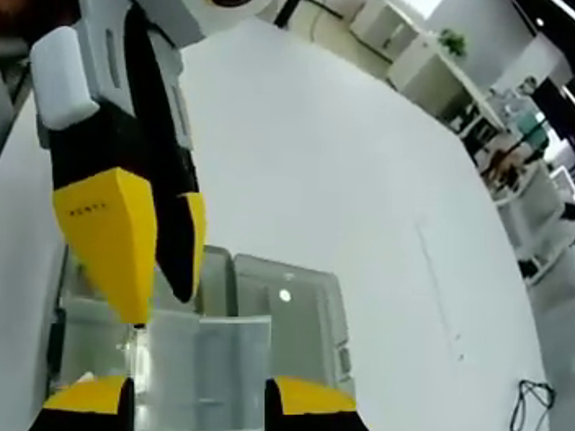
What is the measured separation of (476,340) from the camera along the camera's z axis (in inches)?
19.61

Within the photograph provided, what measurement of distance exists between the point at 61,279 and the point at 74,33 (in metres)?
0.148

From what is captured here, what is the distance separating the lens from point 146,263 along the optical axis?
9.8 cm

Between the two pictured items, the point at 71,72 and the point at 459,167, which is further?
the point at 459,167

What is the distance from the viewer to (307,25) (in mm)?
3256

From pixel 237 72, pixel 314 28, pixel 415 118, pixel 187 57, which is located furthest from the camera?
pixel 314 28

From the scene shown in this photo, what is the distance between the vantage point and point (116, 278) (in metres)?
0.092

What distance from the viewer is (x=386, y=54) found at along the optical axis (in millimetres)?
4156

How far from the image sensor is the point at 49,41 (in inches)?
2.87

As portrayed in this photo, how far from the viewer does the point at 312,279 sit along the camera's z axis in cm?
30.6

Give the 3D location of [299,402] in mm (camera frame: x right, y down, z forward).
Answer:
(6, 53, 89)

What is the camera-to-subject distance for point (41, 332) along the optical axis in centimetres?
17.7

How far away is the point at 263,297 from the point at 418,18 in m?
5.276

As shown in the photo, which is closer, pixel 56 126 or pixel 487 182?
pixel 56 126

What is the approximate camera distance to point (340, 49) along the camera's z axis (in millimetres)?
3307

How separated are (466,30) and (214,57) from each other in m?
5.473

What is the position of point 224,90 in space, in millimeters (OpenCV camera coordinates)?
(-79, -170, 444)

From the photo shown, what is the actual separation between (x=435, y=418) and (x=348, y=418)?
381mm

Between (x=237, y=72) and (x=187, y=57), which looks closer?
(x=187, y=57)

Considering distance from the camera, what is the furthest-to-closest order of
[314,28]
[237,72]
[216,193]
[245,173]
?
[314,28], [237,72], [245,173], [216,193]

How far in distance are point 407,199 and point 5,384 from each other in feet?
1.943

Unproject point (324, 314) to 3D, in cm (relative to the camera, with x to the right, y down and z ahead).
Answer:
(3.5, 8.5, 29.6)

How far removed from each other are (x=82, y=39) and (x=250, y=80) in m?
0.447
